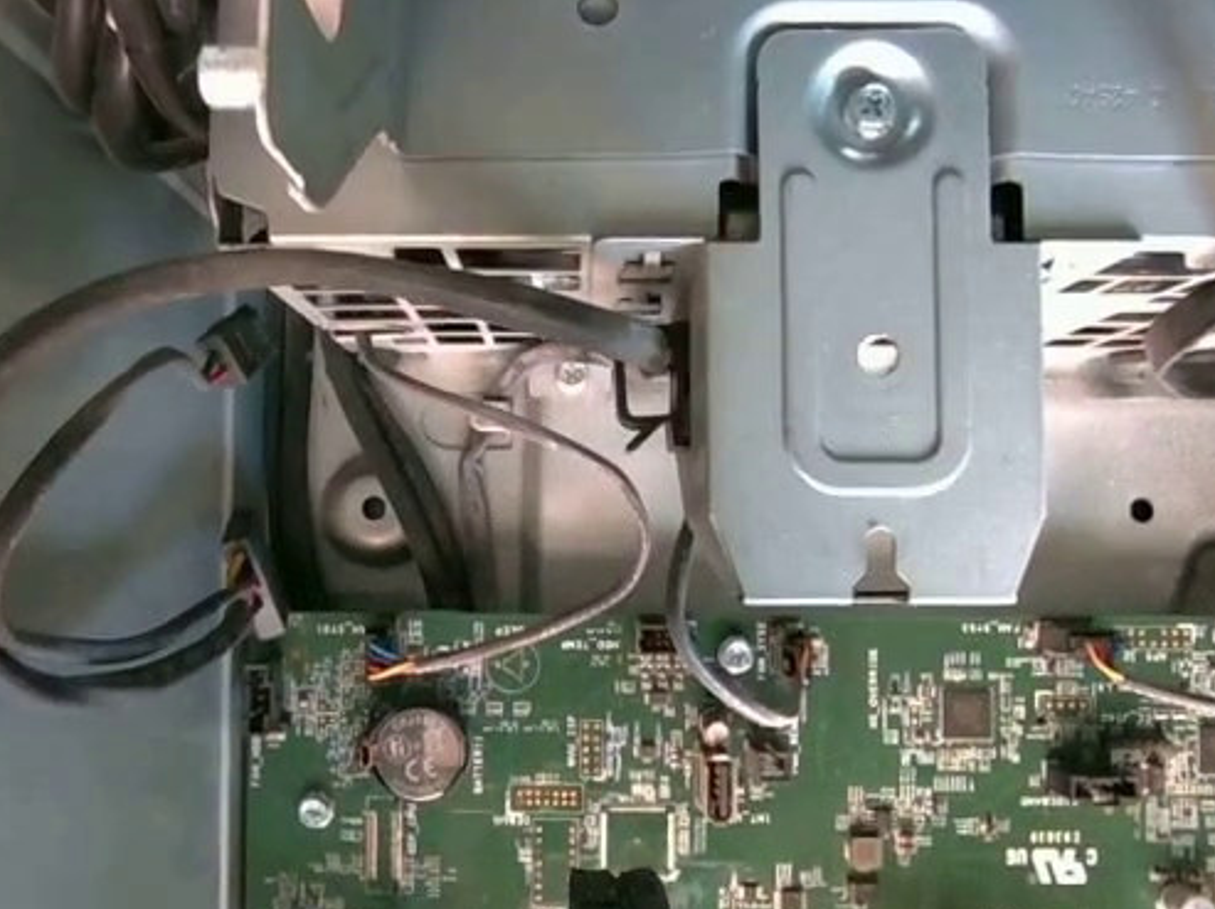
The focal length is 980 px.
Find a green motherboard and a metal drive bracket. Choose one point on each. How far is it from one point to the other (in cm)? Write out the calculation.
Green motherboard: pixel (982, 824), depth ≈ 21.8 cm
Metal drive bracket: pixel (866, 459), depth ≈ 13.9 cm
Gap across the image ≈ 9.4 cm
Depth gap = 21.8 - 13.9 = 7.9 cm
Distance = sqrt(gap across the image^2 + depth gap^2) = sqrt(9.4^2 + 7.9^2) = 12.3 cm
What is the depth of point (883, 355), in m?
0.140
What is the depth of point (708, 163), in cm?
14.3
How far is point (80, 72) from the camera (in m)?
0.136
